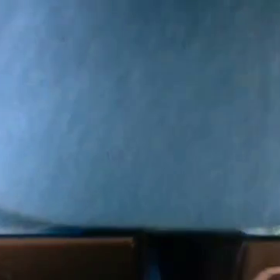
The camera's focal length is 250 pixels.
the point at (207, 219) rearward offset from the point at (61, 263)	2.5 centimeters
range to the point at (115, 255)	3.6 centimeters
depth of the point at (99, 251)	3.6 centimeters
